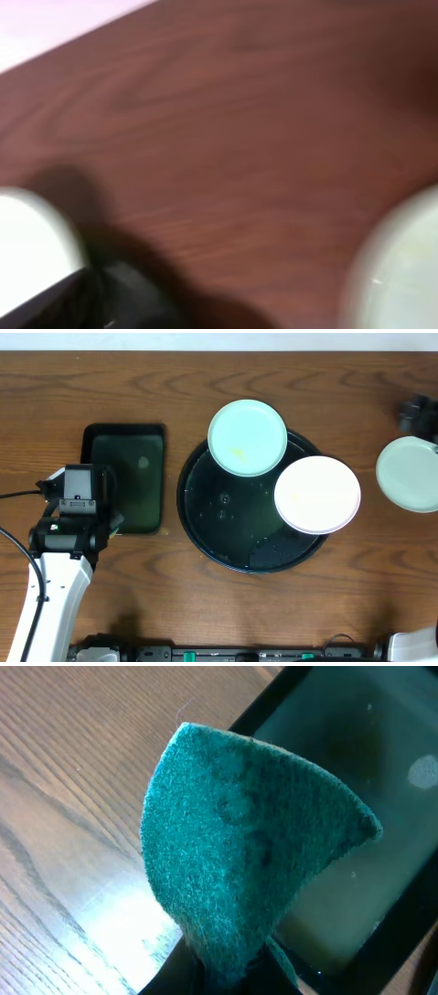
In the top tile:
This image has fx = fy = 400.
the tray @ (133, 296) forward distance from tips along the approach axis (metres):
0.174
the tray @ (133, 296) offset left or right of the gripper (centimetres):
11.0 to the left
